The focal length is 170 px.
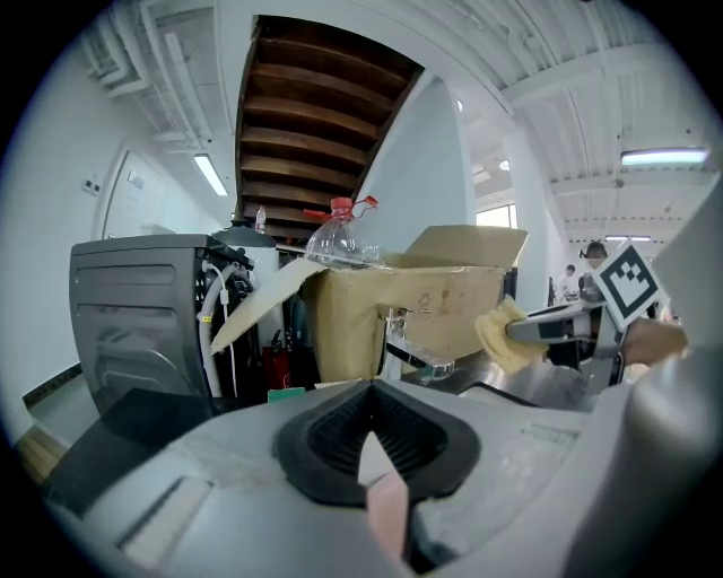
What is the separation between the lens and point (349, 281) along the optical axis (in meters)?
0.28

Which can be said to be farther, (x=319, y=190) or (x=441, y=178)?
(x=319, y=190)

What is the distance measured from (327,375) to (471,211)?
0.96m

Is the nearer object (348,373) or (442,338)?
(348,373)

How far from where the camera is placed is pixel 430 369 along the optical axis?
0.18m

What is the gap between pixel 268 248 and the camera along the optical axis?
3.314 ft

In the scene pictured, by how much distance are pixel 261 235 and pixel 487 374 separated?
1.32 metres

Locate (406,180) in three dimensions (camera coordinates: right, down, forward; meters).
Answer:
(0.309, -0.848, 1.130)

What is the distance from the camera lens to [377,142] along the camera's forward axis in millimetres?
1227

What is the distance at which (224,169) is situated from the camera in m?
1.84

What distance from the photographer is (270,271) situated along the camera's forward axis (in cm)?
105.9

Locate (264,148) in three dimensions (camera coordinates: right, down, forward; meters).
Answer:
(-0.884, -1.274, 1.108)

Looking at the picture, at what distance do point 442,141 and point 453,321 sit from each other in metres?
1.12

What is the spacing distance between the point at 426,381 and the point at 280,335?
74.6cm

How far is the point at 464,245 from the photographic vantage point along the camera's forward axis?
0.65 m

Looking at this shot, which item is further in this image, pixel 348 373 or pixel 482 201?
pixel 482 201

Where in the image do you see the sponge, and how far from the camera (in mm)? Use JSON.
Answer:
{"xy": [499, 336], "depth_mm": 196}

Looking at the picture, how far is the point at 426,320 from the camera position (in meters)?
0.36
